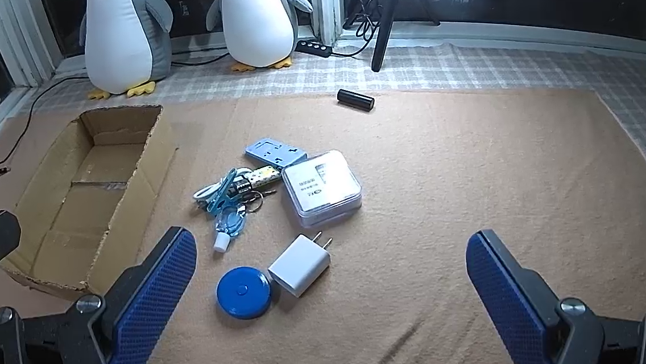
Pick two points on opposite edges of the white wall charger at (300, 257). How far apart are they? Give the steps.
Real size: about 3.7 cm
Edge pixels: (289, 246), (319, 275)
Size in pixels = sqrt((319 - 289)^2 + (275 - 246)^2) = 42 px
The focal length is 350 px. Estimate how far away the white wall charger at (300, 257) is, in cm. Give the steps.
Distance = focal length * real size / size in pixels = 350 * 3.7 / 42 = 30.8 cm
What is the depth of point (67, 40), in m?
0.666
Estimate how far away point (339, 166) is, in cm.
37.5
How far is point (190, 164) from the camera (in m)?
0.424
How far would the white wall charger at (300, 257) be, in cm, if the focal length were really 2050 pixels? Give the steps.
Distance = focal length * real size / size in pixels = 2050 * 3.7 / 42 = 180.6 cm
